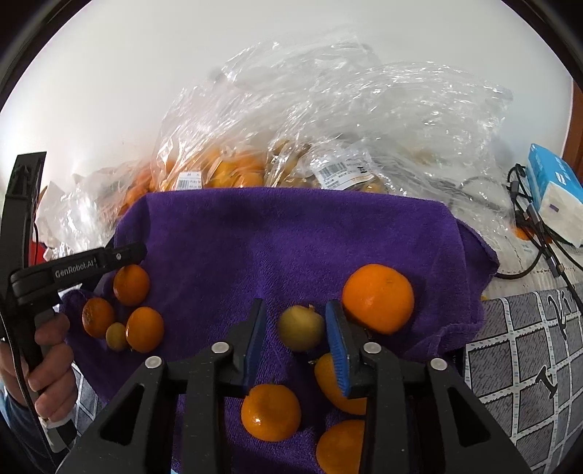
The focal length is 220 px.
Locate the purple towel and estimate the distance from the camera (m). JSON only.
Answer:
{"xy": [291, 237], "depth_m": 0.181}

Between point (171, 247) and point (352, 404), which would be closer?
point (352, 404)

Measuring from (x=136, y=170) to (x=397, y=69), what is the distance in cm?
37.7

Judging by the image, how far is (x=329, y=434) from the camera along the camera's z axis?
0.076 meters

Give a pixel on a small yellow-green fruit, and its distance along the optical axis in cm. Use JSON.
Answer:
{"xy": [300, 327], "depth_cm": 11.0}

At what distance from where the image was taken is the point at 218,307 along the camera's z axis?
0.504ft

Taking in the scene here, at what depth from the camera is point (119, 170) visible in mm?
275

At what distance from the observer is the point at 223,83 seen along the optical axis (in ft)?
0.658

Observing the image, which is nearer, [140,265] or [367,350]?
[367,350]

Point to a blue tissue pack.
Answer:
[555,193]

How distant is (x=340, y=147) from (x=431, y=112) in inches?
4.13

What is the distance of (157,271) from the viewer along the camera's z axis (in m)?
0.188

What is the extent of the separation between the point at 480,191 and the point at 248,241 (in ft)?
0.786

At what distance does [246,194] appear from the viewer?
0.186 metres

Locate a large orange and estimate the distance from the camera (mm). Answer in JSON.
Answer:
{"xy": [378, 298], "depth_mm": 102}

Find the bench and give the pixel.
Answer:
(528, 364)

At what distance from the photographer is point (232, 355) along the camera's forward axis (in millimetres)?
75

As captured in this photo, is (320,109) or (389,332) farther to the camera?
(320,109)

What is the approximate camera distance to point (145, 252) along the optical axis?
0.184 metres

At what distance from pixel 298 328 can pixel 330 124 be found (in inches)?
7.49

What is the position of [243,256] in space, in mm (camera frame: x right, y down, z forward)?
(-42, 6, 180)

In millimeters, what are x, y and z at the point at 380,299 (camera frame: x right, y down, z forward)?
(41, 25, 102)
